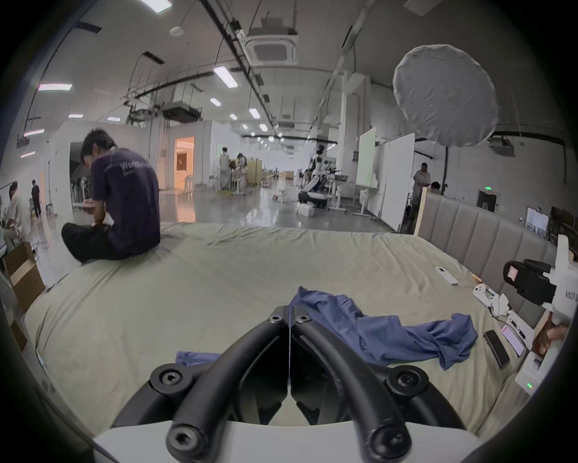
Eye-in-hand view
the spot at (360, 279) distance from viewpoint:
20.6 inches
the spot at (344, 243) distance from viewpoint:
30.0 inches
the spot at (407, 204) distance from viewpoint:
104.9 inches
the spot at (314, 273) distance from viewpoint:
20.9 inches
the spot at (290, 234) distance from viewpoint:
30.5 inches
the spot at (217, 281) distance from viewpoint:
16.7 inches
